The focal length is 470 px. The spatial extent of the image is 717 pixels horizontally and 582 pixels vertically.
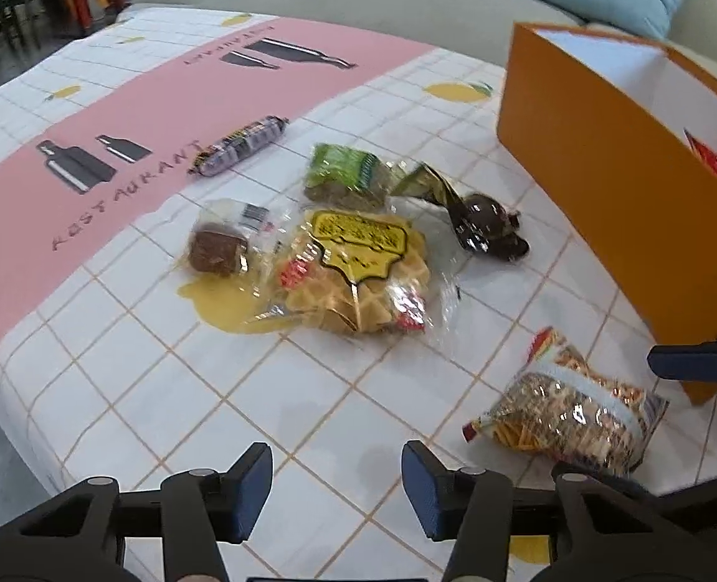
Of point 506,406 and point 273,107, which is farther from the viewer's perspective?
point 273,107

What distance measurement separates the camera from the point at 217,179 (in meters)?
0.37

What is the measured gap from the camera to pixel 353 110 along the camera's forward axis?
43.9 centimetres

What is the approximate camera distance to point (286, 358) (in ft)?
0.84

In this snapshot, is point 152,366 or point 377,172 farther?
point 377,172

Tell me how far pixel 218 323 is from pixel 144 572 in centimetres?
15.1

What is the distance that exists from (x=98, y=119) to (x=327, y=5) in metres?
0.46

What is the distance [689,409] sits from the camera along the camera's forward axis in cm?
23.4

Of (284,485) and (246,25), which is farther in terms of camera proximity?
(246,25)

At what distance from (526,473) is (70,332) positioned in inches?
11.53

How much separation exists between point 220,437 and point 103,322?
0.401ft

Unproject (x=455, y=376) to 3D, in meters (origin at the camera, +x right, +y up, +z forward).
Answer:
(0.054, -0.047, 0.250)

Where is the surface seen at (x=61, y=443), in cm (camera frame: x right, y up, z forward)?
(-17.4, -8.5, 22.1)

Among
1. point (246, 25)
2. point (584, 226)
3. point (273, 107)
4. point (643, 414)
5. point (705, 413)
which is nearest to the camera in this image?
point (643, 414)

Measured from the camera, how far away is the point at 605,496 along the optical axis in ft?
0.27

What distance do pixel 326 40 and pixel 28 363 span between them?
0.55 meters

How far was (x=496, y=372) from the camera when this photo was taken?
0.827 ft

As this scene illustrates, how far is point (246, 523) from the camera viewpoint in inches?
3.86

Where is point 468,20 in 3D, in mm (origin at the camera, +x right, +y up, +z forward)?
(182, 448, 657)

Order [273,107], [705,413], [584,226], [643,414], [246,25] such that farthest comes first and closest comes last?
[246,25] > [273,107] > [584,226] > [705,413] > [643,414]

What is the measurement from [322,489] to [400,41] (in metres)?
0.59

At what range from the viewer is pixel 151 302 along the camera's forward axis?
28.3 centimetres

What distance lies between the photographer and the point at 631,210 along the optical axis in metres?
0.27
